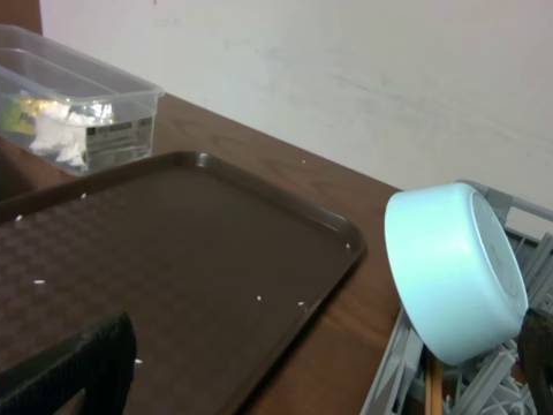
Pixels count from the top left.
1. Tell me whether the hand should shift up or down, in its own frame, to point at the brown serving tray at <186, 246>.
Down
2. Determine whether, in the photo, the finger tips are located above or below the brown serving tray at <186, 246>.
Below
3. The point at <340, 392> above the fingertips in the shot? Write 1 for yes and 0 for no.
0
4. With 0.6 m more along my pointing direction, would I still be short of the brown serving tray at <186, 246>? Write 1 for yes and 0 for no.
0
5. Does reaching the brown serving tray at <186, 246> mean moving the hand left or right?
Left
